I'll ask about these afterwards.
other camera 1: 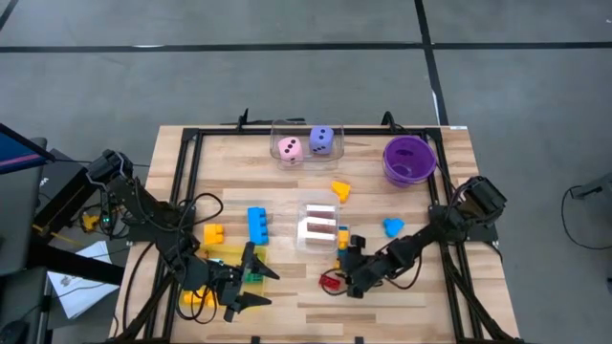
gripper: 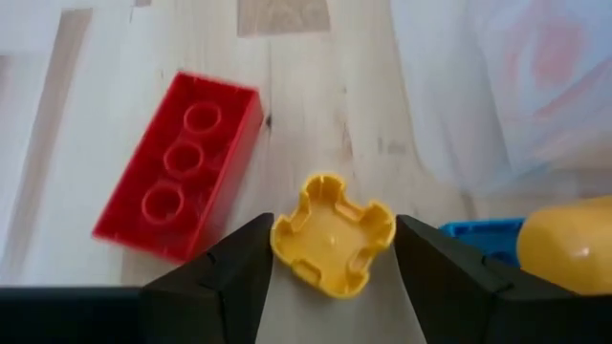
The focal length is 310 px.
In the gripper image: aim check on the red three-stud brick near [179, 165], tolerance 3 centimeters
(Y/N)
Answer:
N.
